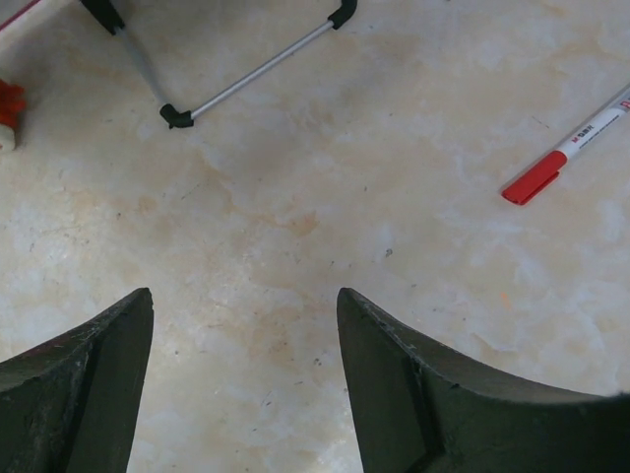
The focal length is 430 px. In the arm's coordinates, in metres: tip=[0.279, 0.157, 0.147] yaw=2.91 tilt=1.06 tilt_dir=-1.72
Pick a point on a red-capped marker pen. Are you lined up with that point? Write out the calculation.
Red-capped marker pen: pixel (542, 174)
Going straight down, the gripper lands at: (276, 308)
Offset right in the image ~ 0.165 m
Offset up in the image ~ 0.080 m
Image right, in the arm's axes = (cos(yaw), sin(yaw)) = (cos(2.91), sin(2.91)) = (-0.973, 0.230)
Image up, in the arm's axes = (-sin(yaw), cos(yaw)) = (-0.230, -0.973)
Move = offset right * image right + offset up * image up = 0.165 * (-0.973, 0.230) + 0.080 * (-0.230, -0.973) = (-0.179, -0.040) m
Target = tip + move = (0.279, 0.157) + (-0.179, -0.040) = (0.100, 0.117) m
Length of the move = sqrt((-0.179)**2 + (-0.040)**2) = 0.183 m
Lined up (within 0.02 m)? 0.183 >= 0.02, so no
